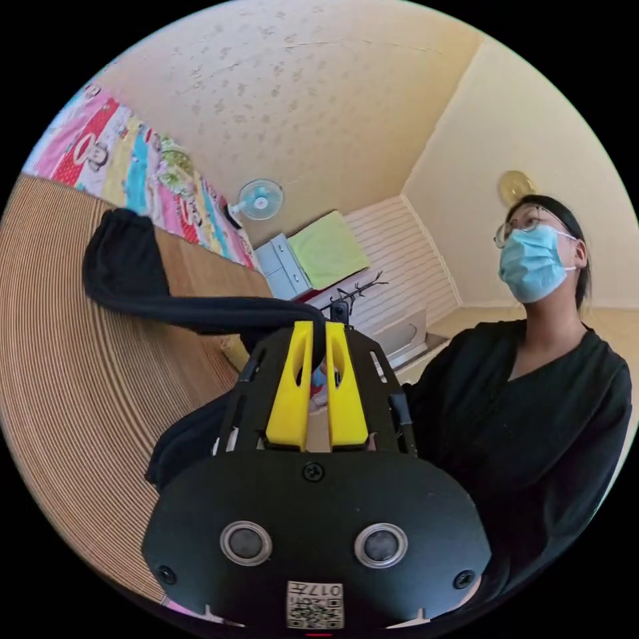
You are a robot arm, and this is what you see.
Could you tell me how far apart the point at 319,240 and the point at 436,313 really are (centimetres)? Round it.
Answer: ~240 cm
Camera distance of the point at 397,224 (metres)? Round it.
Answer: I'd say 2.89 m.
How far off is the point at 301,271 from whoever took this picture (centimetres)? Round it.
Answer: Maybe 251 cm.
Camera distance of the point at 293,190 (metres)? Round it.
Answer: 1.76 m or so.
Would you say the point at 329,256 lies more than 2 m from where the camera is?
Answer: Yes
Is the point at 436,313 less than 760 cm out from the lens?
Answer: Yes
